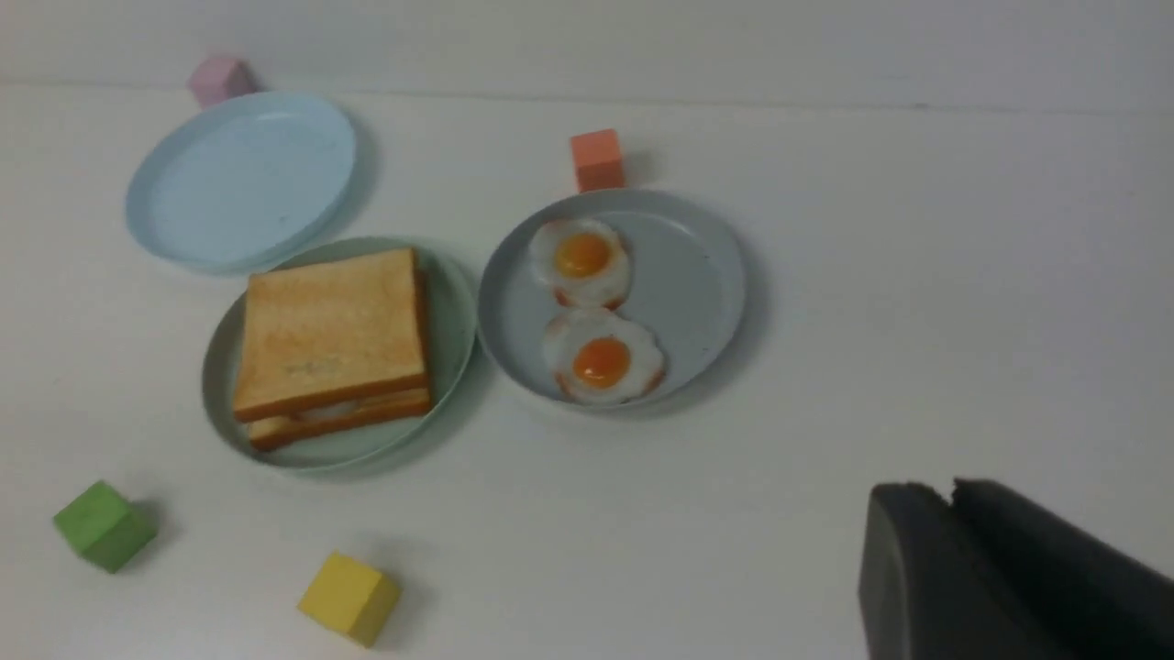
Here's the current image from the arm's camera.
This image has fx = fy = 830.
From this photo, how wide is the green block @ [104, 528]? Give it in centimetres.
About 5 cm
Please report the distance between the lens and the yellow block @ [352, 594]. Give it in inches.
About 18 in
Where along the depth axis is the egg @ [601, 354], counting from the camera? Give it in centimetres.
About 56 cm
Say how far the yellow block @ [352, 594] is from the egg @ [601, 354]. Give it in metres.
About 0.21 m
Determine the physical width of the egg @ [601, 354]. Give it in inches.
About 3 in
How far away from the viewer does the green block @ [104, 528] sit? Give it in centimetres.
About 50 cm
